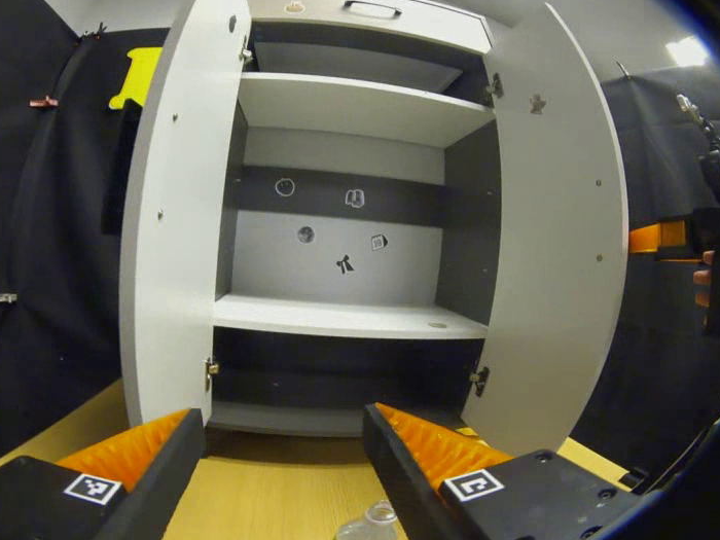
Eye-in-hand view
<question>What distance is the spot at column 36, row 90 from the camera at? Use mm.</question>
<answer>470</answer>
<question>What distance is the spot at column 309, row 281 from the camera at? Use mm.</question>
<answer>746</answer>
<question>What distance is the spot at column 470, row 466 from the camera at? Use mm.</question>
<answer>90</answer>
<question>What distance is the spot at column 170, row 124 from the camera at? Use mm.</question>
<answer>209</answer>
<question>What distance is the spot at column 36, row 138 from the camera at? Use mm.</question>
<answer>537</answer>
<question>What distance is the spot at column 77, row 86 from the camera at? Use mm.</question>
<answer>607</answer>
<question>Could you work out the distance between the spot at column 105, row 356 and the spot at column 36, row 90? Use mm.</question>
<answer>1003</answer>
